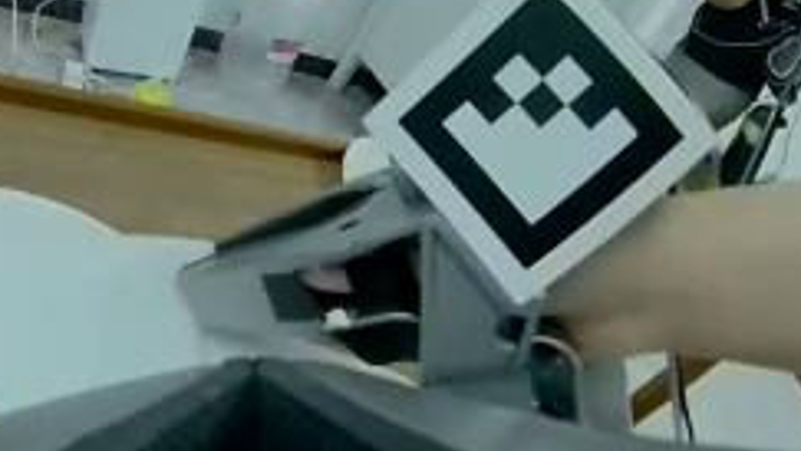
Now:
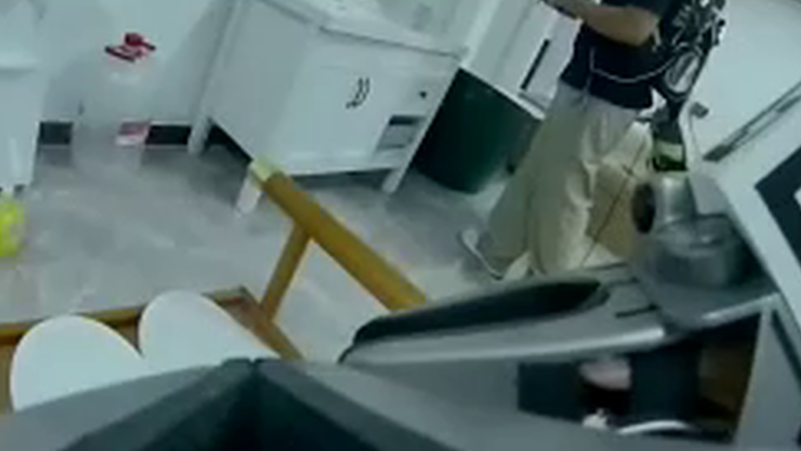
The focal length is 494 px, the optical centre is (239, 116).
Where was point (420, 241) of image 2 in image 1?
hidden
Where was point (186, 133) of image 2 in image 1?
[331, 67]
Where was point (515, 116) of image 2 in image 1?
hidden
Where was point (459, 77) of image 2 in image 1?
hidden
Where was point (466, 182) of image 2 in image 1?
hidden
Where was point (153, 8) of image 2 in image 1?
out of view
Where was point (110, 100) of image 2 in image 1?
[268, 14]
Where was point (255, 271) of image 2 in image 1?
hidden
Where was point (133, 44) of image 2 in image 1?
out of view
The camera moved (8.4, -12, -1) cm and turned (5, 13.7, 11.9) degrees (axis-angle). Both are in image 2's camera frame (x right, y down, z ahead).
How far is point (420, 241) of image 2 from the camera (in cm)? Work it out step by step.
In image 1: hidden, so can't triangulate
Estimated depth: about 201.1 cm
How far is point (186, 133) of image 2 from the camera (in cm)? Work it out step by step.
In image 1: (331, 67)
Lens distortion: small
With the camera's turn undone = (331, 67) rotated by (-5, -13.7, -11.9) degrees = (205, 105)
Shift in y = 105 - 133 = -28 px
Pixels from centre = 105 - 116 = -11 px
Depth = (focal length * move down - pixels from centre * move ahead) / shift = (494 * (-12) - (-11) * (-1)) / (-28) = (-5928 - 11) / (-28) = -5939 / (-28) = 212.1 cm
